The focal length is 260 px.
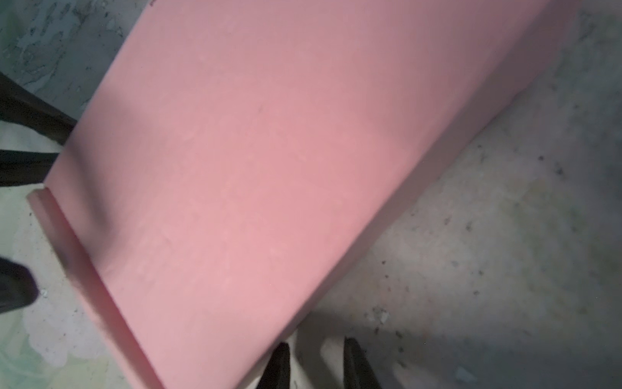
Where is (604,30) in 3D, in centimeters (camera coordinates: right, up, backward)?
(9.3, 4.9, -8.4)

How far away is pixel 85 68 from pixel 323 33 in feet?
0.580

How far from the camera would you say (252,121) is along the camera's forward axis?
7.4cm

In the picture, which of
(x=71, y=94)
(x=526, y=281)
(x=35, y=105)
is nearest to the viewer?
(x=526, y=281)

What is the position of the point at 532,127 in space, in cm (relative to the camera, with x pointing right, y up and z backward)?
(7.4, 2.1, -8.7)

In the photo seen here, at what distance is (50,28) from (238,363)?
24.5 cm

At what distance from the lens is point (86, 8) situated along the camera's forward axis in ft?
0.566

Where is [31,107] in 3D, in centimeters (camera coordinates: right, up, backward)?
(-10.6, 3.1, -10.1)

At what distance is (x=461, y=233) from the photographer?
89 mm

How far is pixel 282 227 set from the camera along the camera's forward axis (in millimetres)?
67

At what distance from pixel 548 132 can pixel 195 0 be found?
12.1cm

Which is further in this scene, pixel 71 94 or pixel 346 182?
pixel 71 94

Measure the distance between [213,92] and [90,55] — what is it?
5.77 inches

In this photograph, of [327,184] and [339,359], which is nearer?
[327,184]

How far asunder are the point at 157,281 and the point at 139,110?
5.4 cm

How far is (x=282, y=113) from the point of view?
7.1 centimetres

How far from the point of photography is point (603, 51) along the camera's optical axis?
0.274 feet

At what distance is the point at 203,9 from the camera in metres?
0.085

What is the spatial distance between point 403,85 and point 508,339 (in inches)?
3.20

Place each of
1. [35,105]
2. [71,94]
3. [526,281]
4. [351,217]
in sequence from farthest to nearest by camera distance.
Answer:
1. [71,94]
2. [35,105]
3. [526,281]
4. [351,217]

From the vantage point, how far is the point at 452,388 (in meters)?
0.084

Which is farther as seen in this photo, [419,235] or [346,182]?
[419,235]

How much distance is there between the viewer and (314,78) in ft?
0.225
